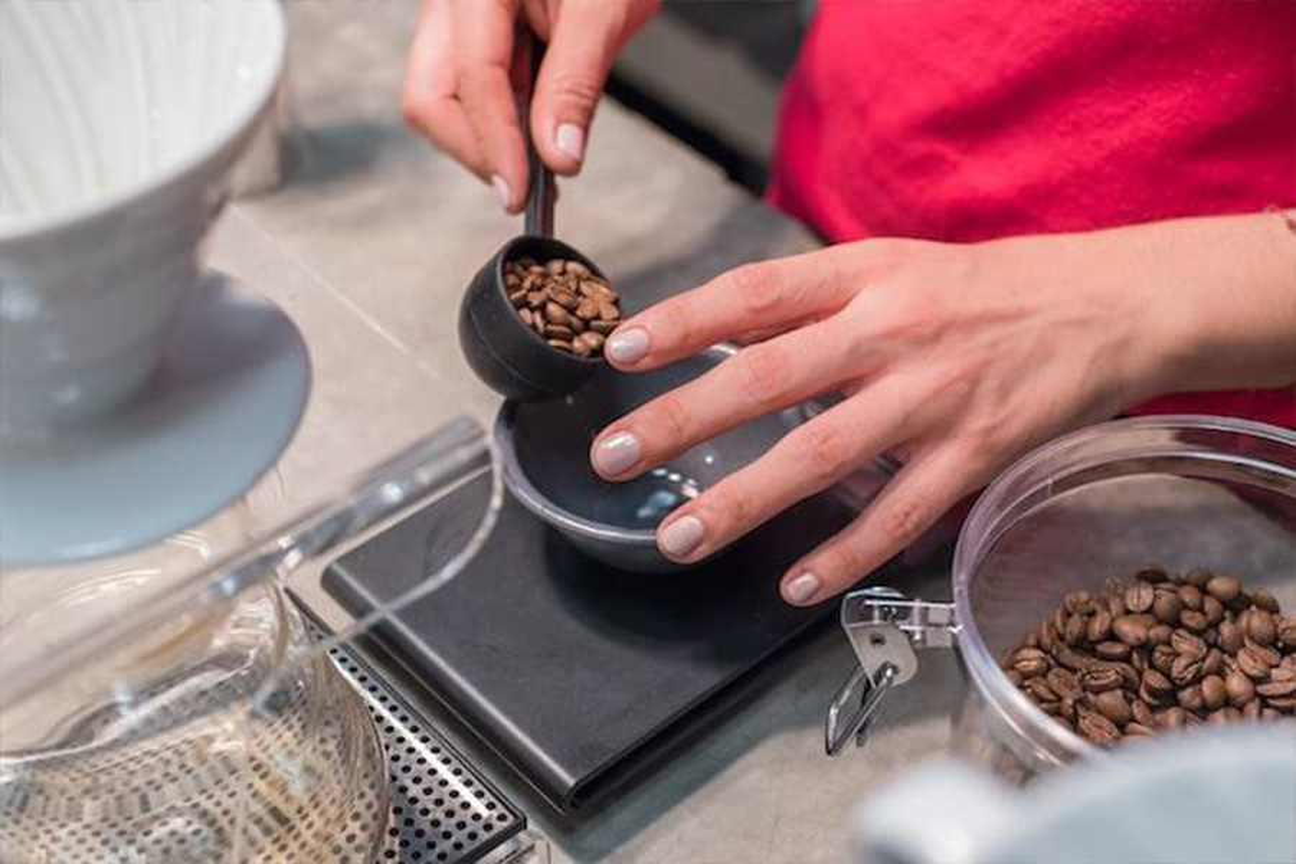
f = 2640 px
**Roughly how long would you say the scale platform at 583,638 is?**
I'd say 15.5cm.

**Can you estimate how wide the metal clasp on jar at 882,655 actually is?**
I'd say 2.4cm.

**Tell me how wide the black measuring scoop at 491,306 is.**
Something like 4.2cm.

**Give me the range from the camera to the scale platform at 583,638.**
Approximately 81.8cm.

**Give me the range from the camera to the black measuring scoop at 491,306.**
81.2cm.

